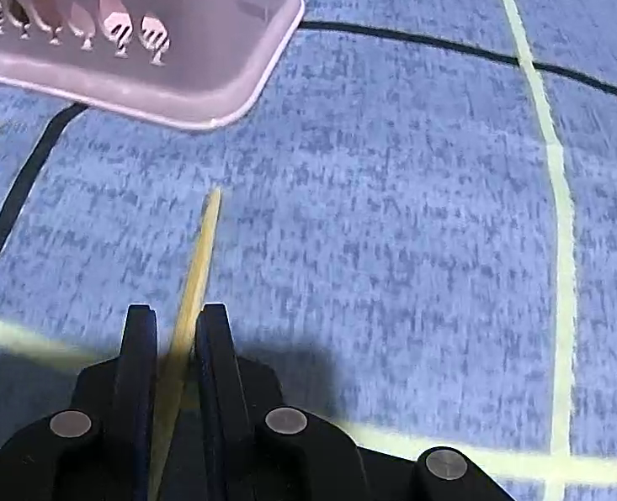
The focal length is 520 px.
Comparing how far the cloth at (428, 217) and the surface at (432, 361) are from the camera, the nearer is the surface at (432, 361).
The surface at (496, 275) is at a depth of 14 cm.
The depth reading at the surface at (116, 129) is 16 cm.
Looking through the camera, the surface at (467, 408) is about 12 cm away.
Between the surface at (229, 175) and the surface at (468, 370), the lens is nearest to the surface at (468, 370).
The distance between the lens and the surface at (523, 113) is 18 cm.
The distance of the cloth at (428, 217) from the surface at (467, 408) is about 6 cm.
